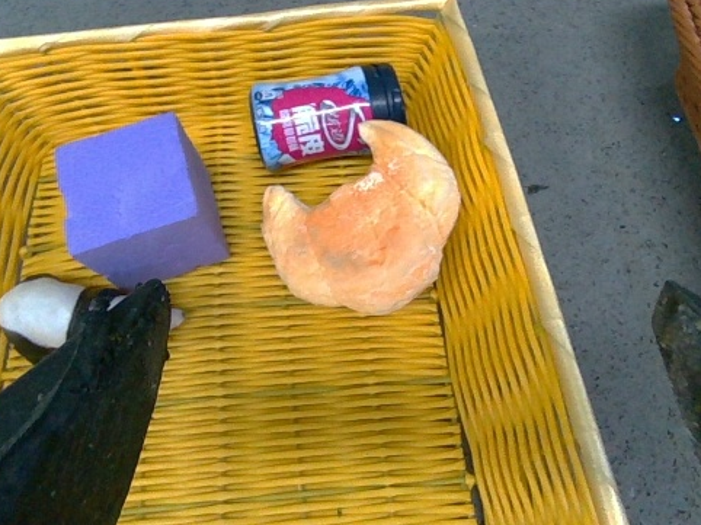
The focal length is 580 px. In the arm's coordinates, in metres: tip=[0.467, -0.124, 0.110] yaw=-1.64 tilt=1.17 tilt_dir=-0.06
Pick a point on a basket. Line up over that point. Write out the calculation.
Basket: pixel (435, 416)
Going straight down, the gripper lands at: (372, 500)
Error right in the image ≈ 0.030 m
Error up in the image ≈ 0.035 m
Image right, in the arm's axes = (cos(yaw), sin(yaw)) = (cos(-1.64), sin(-1.64)) = (-0.069, -0.998)
Image up, in the arm's axes = (-sin(yaw), cos(yaw)) = (0.998, -0.069)
Move = error right × image right + error up × image up = 0.030 × (-0.069, -0.998) + 0.035 × (0.998, -0.069) = (0.033, -0.032) m
New position = tip + move = (0.467, -0.124) + (0.033, -0.032) = (0.500, -0.156) m
Distance to move = √(0.033² + (-0.032)²) = 0.046 m
Already lined up (within 0.02 m)? 0.046 ≥ 0.02, so no
